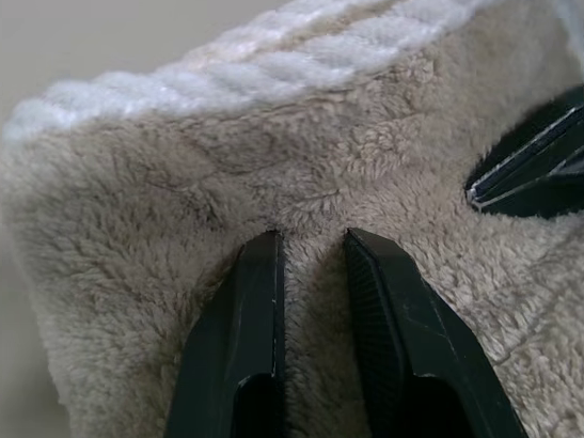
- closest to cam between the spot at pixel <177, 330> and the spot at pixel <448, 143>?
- the spot at pixel <177, 330>
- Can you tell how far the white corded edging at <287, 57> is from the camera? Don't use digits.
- ten centimetres
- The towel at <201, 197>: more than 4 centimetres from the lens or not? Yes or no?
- yes
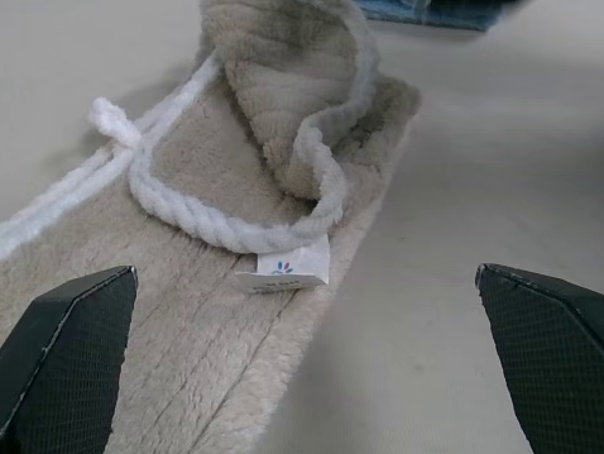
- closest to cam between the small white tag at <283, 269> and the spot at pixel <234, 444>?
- the spot at pixel <234, 444>
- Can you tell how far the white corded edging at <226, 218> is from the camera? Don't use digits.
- seventeen centimetres
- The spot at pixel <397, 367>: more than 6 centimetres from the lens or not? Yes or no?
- yes
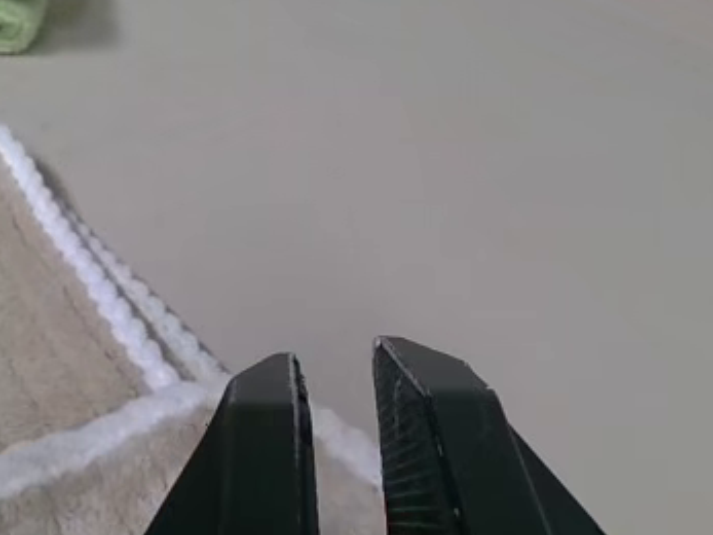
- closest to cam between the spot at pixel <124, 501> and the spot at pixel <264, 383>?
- the spot at pixel <264, 383>
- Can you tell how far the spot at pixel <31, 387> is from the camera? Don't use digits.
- twenty centimetres
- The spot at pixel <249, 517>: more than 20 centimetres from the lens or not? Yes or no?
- no
